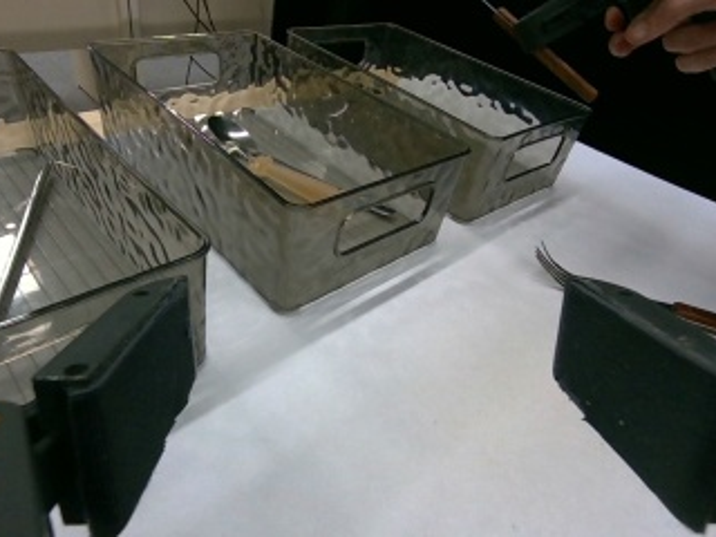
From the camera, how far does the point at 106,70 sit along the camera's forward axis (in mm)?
347

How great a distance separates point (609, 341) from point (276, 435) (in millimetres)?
176

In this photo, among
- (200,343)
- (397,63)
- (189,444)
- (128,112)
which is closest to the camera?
(189,444)

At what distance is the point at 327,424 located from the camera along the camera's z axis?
23.5 cm

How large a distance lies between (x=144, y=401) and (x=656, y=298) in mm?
389

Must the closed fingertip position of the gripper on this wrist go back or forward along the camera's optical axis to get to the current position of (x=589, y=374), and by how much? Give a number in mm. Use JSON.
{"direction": "back", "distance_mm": 25}

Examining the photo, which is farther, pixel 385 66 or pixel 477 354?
pixel 385 66

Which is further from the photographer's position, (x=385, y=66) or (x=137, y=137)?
(x=385, y=66)

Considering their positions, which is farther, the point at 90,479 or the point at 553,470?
the point at 553,470

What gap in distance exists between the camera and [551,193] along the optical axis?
0.468m

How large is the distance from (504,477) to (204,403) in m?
0.146

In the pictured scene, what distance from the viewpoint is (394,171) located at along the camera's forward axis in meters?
0.381

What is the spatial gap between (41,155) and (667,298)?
19.03 inches

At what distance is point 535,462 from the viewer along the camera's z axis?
0.240m

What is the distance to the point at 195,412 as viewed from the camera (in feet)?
0.741

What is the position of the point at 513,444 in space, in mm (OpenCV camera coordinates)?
(78, 88, 246)

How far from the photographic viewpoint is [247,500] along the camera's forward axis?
0.656 feet

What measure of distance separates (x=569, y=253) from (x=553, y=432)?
180 millimetres

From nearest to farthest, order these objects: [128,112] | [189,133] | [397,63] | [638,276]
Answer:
[189,133] → [128,112] → [638,276] → [397,63]

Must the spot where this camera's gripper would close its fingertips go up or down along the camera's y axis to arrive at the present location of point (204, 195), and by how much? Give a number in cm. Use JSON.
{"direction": "up", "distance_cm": 5.3}

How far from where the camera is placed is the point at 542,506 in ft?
0.732

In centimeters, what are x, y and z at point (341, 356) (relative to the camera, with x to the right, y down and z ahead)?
(-1.0, 4.9, 26.9)

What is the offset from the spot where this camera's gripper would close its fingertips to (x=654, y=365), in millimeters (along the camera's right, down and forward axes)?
(40, 7, -39)

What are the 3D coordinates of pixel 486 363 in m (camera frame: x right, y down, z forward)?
(0.074, 0.055, 0.285)

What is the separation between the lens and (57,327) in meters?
0.168

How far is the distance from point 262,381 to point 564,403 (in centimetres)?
16.6

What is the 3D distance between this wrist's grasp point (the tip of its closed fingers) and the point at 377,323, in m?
0.183
